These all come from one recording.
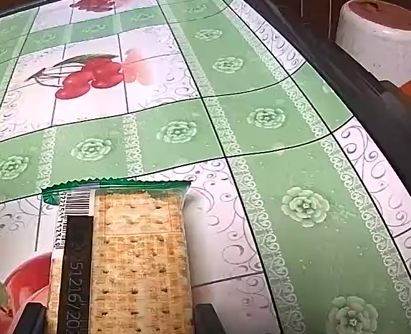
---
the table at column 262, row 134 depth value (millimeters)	208
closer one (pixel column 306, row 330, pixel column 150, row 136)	pixel column 306, row 330
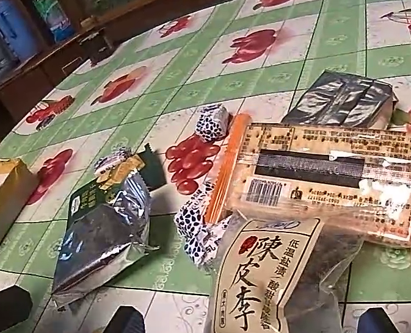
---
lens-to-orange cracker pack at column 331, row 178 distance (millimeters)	177
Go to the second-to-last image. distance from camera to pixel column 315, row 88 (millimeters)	224
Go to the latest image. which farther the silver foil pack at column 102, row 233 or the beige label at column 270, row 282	silver foil pack
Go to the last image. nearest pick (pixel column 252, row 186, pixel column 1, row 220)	pixel column 252, row 186
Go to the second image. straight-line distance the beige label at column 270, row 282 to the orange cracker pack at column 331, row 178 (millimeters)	67
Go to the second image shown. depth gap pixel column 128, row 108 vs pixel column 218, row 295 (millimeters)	293
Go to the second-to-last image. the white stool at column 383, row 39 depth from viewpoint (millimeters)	869
